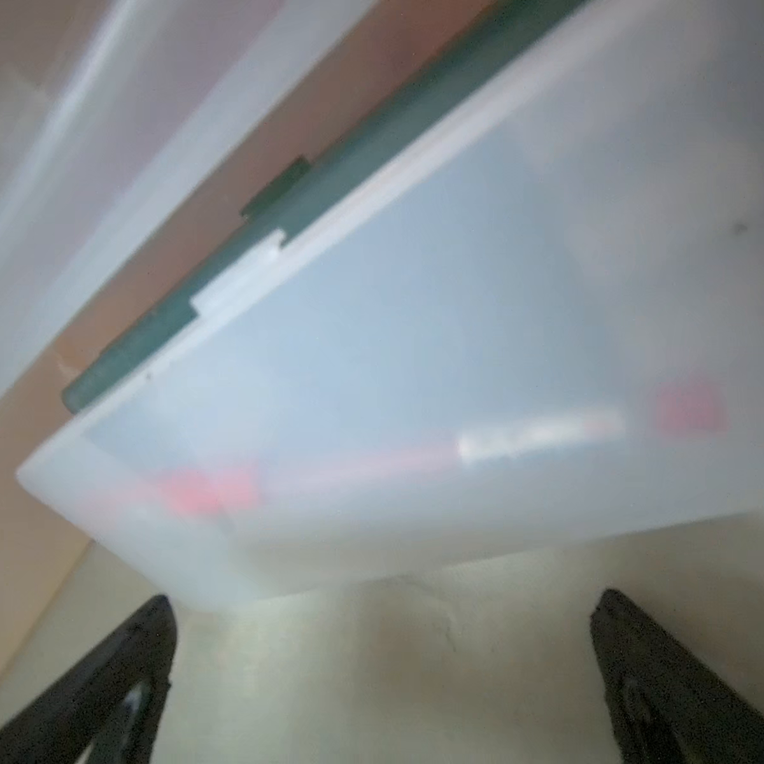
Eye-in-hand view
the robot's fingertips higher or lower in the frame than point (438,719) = higher
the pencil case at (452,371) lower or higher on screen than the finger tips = higher
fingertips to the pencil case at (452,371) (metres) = 0.06
